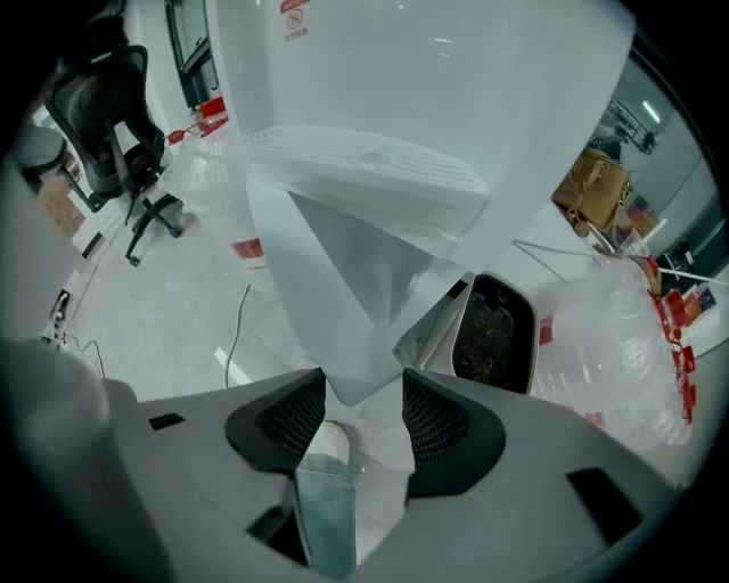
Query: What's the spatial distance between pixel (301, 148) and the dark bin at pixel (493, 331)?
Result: 48.5 cm
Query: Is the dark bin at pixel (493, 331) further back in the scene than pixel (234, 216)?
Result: yes
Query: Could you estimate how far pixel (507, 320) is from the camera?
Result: 34.6 cm
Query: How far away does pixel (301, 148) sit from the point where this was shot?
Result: 10.0 cm
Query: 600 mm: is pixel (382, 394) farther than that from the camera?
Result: no
